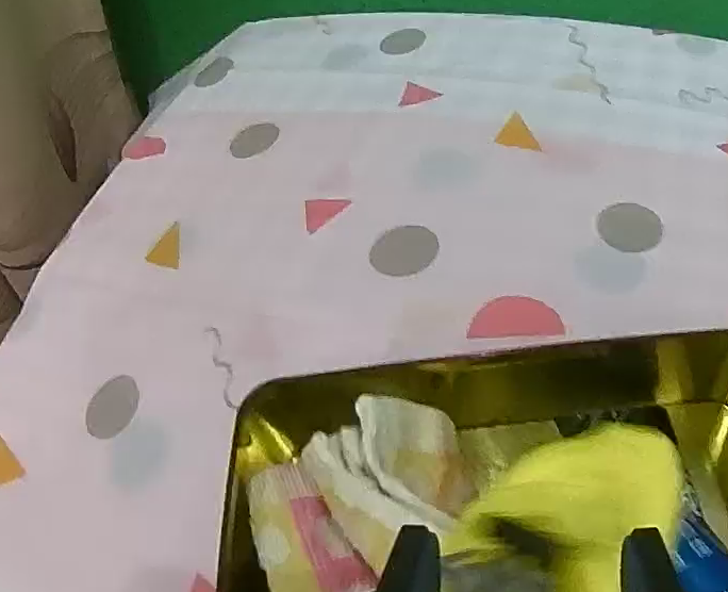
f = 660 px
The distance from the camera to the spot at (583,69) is 362 millimetres.
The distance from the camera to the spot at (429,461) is 189 millimetres.
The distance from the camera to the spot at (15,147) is 400 millimetres.
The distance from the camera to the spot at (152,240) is 350 millimetres.
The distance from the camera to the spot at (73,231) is 378 millimetres.
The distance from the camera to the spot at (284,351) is 277 millimetres.
